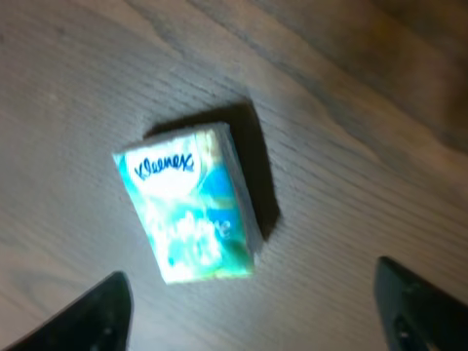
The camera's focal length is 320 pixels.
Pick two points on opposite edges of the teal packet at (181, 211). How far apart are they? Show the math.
Actual size ≈ 5.3 cm
Edge pixels: (141, 223), (247, 192)
Apparent size = √((247 - 141)² + (223 - 192)²) = 110 px
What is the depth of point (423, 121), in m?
0.131
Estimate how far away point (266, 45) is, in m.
0.134
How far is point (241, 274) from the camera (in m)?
0.152
